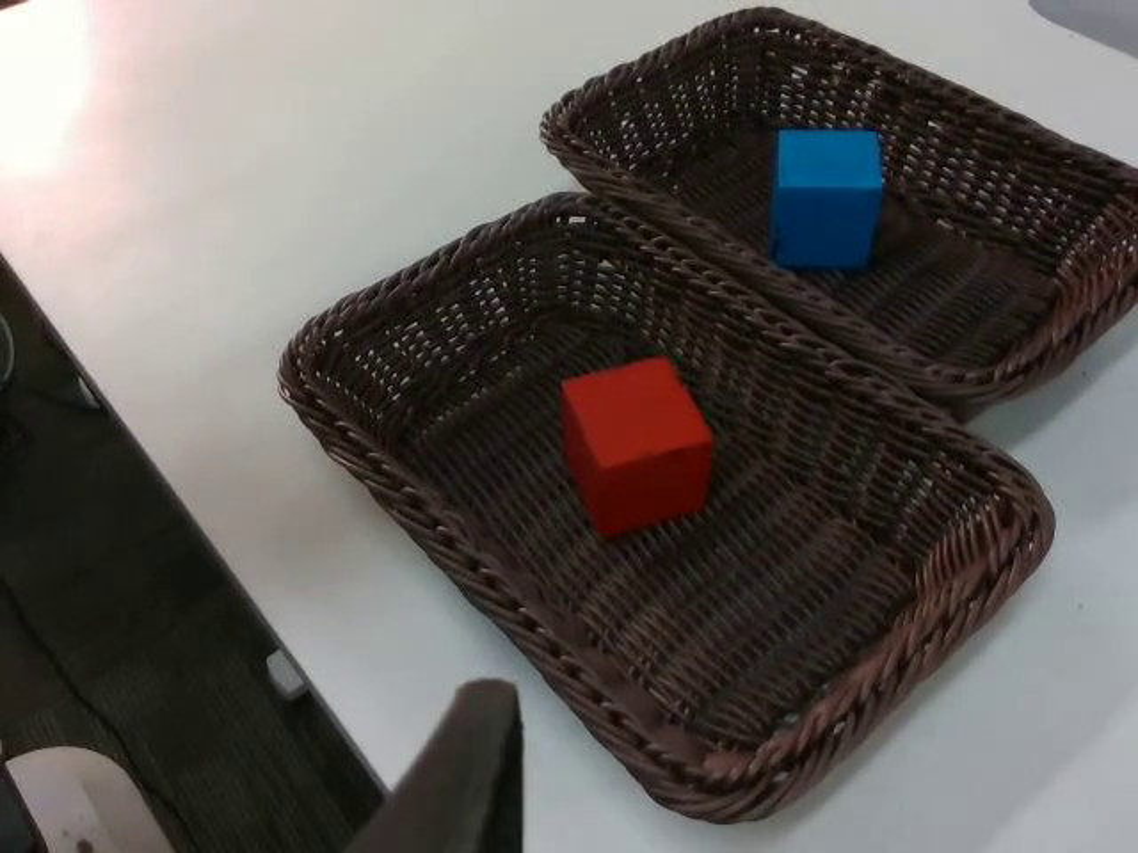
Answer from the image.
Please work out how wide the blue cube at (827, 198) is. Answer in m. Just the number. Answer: 0.052
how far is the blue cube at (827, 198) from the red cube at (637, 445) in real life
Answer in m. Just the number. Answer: 0.187
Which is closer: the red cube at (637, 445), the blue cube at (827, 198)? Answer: red cube
